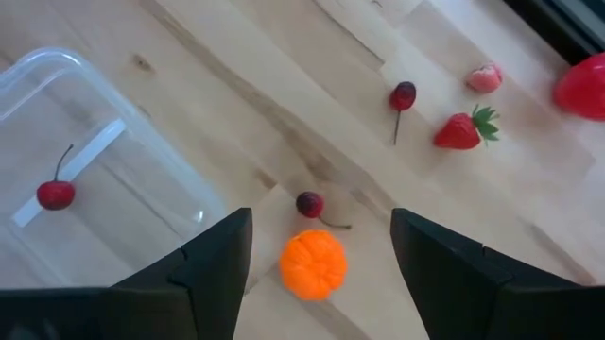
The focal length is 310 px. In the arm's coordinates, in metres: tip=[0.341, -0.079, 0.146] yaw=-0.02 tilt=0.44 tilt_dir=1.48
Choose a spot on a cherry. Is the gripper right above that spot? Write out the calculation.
Cherry: at (309, 203)
Where the gripper would land: (309, 206)
Gap right in the picture ≈ 0.000 m
Gap up in the picture ≈ 0.002 m
Picture right, in the arm's axes = (cos(yaw), sin(yaw)) = (cos(-0.02), sin(-0.02)) = (1.000, -0.020)
Picture up, in the arm's axes = (-sin(yaw), cos(yaw)) = (0.020, 1.000)
Move = gap right × picture right + gap up × picture up = 0.000 × (1.000, -0.020) + 0.002 × (0.020, 1.000) = (0.000, 0.002) m
Target = tip + move = (0.341, -0.079) + (0.000, 0.002) = (0.341, -0.077) m
Distance to move = √(0.000² + 0.002²) = 0.002 m
Lined up (within 0.02 m)? 0.002 < 0.02, so yes
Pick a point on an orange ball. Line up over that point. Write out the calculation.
Orange ball: at (314, 264)
Where the gripper would land: (309, 206)
Gap right in the picture ≈ 0.003 m
Gap up in the picture ≈ -0.042 m
Picture right, in the arm's axes = (cos(yaw), sin(yaw)) = (cos(-0.02), sin(-0.02)) = (1.000, -0.020)
Picture up, in the arm's axes = (-sin(yaw), cos(yaw)) = (0.020, 1.000)
Move = gap right × picture right + gap up × picture up = 0.003 × (1.000, -0.020) + (-0.042) × (0.020, 1.000) = (0.002, -0.042) m
Target = tip + move = (0.341, -0.079) + (0.002, -0.042) = (0.343, -0.121) m
Distance to move = √(0.002² + (-0.042)²) = 0.042 m
Lined up before moving (within 0.02 m)? 0.042 ≥ 0.02, so no
